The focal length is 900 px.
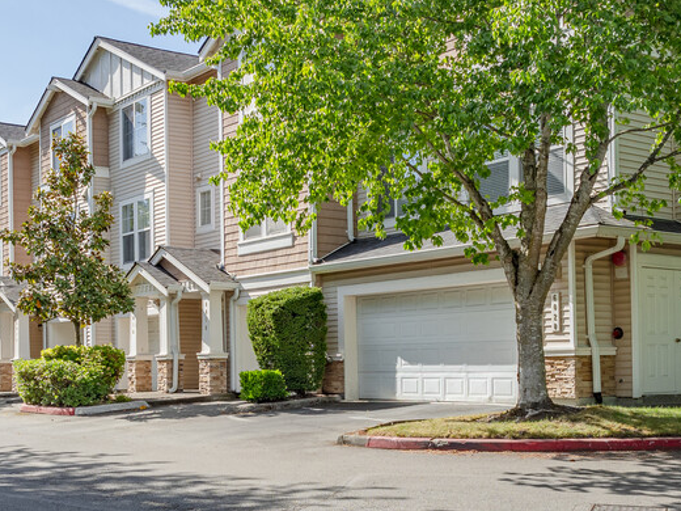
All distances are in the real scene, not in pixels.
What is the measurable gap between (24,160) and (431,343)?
851 inches

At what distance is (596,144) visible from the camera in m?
11.9

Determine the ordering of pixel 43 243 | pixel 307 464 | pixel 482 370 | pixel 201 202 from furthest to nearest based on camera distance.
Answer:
pixel 201 202 > pixel 43 243 > pixel 482 370 > pixel 307 464

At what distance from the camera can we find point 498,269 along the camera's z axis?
1769 centimetres

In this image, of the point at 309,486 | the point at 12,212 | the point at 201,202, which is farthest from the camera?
the point at 12,212

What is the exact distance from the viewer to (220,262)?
25050mm

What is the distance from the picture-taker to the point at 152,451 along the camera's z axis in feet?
42.7

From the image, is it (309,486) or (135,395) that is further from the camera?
(135,395)

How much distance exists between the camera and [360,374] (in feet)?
68.3

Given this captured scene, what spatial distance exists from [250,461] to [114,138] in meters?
20.1

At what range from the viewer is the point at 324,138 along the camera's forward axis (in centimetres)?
1202

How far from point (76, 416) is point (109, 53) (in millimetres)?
14319

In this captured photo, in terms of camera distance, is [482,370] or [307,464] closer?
[307,464]

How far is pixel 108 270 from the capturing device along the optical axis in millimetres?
22944

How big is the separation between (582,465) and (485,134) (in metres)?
4.12

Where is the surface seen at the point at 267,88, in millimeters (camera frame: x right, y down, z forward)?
(-985, -2220, 12154)

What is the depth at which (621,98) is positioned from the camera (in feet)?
35.8

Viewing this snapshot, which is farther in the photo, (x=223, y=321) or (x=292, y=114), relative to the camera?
(x=223, y=321)

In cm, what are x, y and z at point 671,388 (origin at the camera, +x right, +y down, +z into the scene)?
(630, 256, 1748)

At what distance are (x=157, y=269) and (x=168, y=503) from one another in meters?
17.2

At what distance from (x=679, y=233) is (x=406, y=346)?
19.8 feet

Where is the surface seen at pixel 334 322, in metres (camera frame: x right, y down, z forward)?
(-0.16, 1.61, 21.32)

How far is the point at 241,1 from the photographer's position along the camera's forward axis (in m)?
12.5
